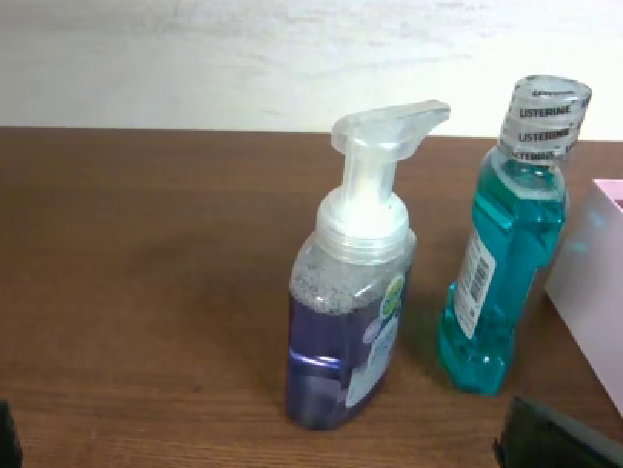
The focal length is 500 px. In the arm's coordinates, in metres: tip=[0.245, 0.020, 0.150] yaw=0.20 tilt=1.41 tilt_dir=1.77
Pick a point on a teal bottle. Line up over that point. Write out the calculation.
Teal bottle: pixel (520, 193)
Where the gripper would land: below the image
Error right in the image ≈ 0.120 m
Error up in the image ≈ 0.147 m
Image right, in the arm's axes = (cos(yaw), sin(yaw)) = (cos(0.20), sin(0.20)) = (0.980, 0.199)
Image up, in the arm's axes = (-sin(yaw), cos(yaw)) = (-0.199, 0.980)
Move = error right × image right + error up × image up = 0.120 × (0.980, 0.199) + 0.147 × (-0.199, 0.980) = (0.088, 0.168) m
Goal = tip + move = (0.245, 0.020) + (0.088, 0.168) = (0.333, 0.188) m
Length of the move = √(0.088² + 0.168²) = 0.190 m
Lined up before moving (within 0.02 m)? 0.190 ≥ 0.02, so no
